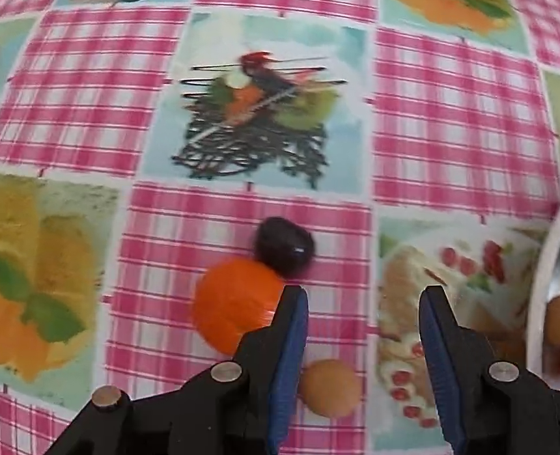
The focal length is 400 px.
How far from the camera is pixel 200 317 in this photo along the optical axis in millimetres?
152

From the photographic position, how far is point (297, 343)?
99mm

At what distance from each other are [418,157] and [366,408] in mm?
133

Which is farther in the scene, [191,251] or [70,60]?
[70,60]

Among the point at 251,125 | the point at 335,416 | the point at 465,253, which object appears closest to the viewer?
the point at 335,416

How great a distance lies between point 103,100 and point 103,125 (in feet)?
0.06

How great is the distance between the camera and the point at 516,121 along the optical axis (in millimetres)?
212

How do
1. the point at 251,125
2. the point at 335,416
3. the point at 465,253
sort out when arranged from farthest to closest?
the point at 251,125 > the point at 465,253 > the point at 335,416

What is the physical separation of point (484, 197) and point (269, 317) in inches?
5.29

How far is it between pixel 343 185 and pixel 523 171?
112mm

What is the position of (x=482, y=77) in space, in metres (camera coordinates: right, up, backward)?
(0.129, 0.097, -0.222)

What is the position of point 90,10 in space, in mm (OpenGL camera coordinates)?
(-145, 149, -235)

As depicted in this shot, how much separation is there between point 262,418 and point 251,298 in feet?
0.26

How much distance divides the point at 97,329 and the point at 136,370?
0.03m

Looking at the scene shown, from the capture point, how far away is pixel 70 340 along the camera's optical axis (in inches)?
6.86

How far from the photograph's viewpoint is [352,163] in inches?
7.99

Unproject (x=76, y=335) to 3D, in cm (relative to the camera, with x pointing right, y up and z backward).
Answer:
(-10.3, -5.4, -17.5)

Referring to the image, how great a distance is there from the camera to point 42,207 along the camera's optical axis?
194 millimetres

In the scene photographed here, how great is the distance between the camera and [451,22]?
0.768 ft

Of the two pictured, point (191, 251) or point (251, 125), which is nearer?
point (191, 251)

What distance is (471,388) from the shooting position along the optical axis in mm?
70

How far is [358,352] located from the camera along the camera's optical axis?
0.17 m

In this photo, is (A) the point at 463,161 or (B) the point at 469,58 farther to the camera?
(B) the point at 469,58
